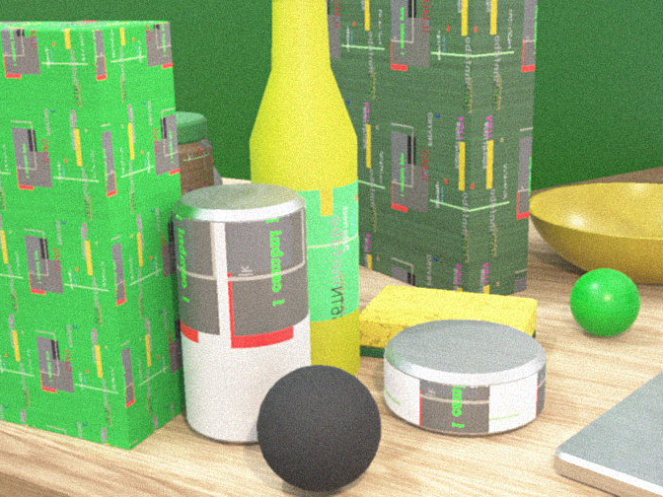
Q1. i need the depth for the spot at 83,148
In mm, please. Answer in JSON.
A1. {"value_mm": 435}

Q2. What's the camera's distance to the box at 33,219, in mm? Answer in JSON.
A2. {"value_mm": 460}

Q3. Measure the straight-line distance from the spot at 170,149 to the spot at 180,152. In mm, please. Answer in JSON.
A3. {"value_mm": 172}

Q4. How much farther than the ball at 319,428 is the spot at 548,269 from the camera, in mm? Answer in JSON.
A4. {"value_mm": 337}

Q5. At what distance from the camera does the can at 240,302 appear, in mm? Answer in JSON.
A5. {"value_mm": 452}

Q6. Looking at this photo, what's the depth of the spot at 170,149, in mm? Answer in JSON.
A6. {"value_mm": 479}

